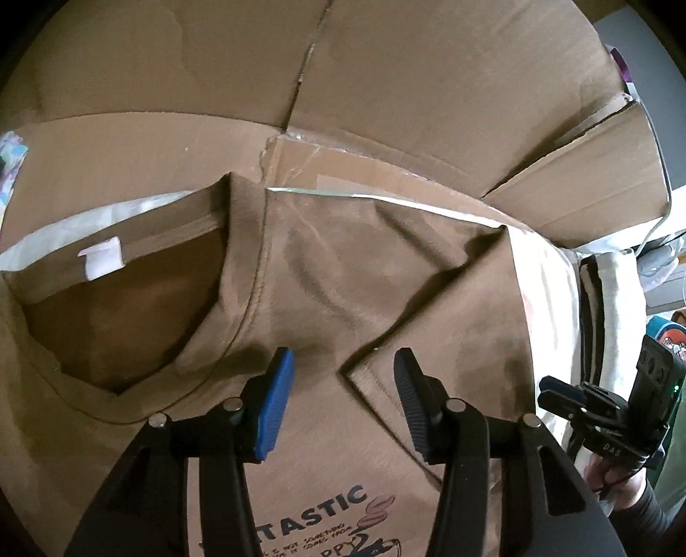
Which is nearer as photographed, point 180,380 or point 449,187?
point 180,380

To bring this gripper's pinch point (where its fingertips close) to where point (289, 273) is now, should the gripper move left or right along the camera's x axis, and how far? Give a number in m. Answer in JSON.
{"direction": "left", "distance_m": 0.031}

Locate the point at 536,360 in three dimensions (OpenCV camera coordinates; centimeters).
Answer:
(19.7, 7.3, 21.1)

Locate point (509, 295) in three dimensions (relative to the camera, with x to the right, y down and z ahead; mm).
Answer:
(148, 6, 203)

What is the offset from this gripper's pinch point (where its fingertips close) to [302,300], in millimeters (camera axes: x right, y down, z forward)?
(-23, -28, 19)

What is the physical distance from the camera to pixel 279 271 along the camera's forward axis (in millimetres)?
148

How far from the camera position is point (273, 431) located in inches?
3.20

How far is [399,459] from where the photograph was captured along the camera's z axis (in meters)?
0.152

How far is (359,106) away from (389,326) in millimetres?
158

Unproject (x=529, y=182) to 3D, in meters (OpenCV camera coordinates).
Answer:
(0.189, -0.108, 0.204)

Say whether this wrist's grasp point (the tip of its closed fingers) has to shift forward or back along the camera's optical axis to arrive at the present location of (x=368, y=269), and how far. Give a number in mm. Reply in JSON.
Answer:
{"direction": "forward", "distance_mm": 32}

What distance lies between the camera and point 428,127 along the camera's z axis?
172 millimetres

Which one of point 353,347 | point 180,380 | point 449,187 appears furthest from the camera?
point 449,187

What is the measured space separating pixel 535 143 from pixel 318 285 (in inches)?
8.75

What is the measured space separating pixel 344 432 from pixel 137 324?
0.137m

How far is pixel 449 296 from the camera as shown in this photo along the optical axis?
0.177 metres

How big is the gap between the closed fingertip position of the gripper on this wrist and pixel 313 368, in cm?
2.4

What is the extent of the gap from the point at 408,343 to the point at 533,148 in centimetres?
20.5

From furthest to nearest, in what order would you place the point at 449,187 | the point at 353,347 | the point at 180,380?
1. the point at 449,187
2. the point at 353,347
3. the point at 180,380

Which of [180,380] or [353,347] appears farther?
[353,347]

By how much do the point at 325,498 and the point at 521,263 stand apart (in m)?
0.267

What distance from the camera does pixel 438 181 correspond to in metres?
0.224

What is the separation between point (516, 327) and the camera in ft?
0.652

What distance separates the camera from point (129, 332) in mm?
110

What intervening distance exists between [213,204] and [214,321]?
6.7 cm

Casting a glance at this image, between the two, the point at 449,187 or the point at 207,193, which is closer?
the point at 207,193

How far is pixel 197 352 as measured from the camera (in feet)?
0.403
